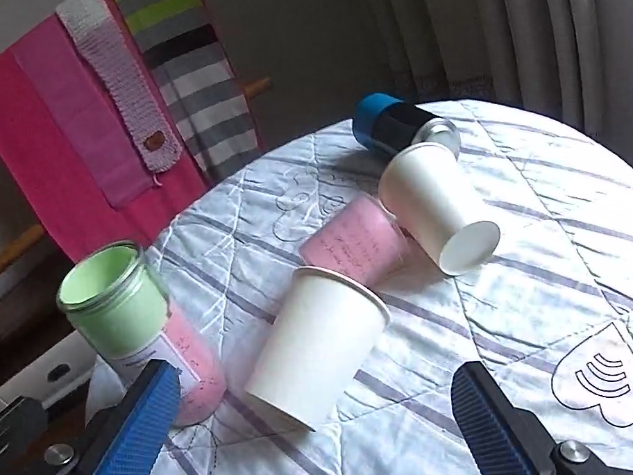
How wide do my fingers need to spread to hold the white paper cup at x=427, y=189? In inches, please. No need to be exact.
about 2 inches
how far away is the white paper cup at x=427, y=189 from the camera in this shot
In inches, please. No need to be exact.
about 12 inches
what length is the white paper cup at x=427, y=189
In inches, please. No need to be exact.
about 4 inches
